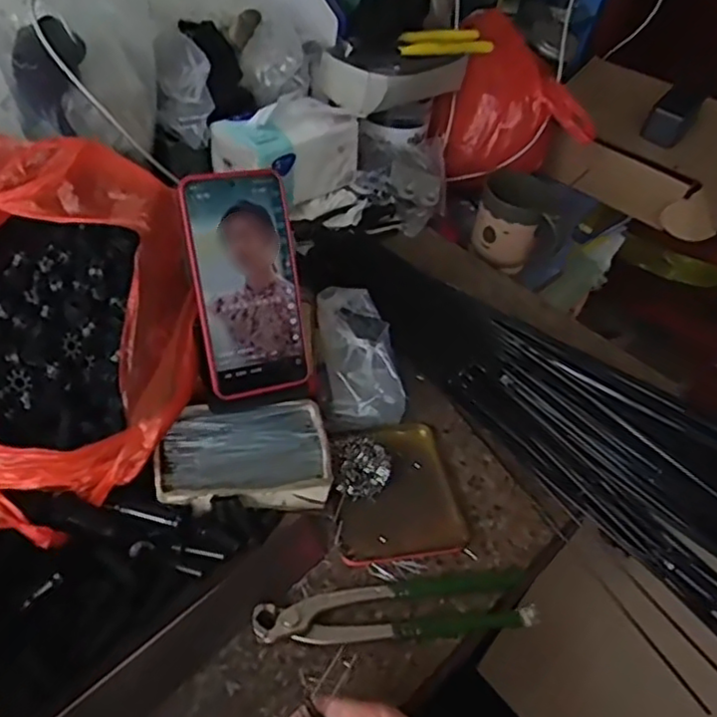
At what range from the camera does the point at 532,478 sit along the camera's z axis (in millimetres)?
572

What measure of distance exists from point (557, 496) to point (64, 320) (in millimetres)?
418

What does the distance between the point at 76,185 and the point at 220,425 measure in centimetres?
20.7

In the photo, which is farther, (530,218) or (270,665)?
(530,218)

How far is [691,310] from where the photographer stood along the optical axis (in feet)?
5.04

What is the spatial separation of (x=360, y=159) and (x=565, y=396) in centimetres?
40.1

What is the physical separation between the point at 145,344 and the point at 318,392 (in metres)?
0.15

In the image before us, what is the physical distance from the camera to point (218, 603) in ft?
1.49

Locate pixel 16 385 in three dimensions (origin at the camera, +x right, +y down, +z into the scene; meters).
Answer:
(-0.247, 0.020, 0.485)

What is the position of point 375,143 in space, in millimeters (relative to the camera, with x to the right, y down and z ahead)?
(22, -268, 838)

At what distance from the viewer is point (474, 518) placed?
54.1 centimetres

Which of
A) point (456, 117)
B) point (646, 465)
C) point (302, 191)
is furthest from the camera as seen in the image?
point (456, 117)

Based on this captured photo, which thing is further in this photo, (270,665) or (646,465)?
(646,465)

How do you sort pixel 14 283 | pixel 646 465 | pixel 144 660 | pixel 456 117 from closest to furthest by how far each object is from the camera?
pixel 144 660, pixel 14 283, pixel 646 465, pixel 456 117

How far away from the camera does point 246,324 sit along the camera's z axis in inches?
20.00

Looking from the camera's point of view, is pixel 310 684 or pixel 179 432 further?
pixel 179 432

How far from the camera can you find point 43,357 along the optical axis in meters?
0.49

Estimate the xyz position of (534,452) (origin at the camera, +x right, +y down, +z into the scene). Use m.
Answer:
(0.153, 0.082, 0.582)

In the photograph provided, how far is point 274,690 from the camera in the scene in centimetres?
42.8

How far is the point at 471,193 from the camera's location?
937mm

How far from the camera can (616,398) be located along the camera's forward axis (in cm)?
60.6

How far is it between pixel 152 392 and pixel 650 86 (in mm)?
1085

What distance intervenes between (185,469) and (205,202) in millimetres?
198
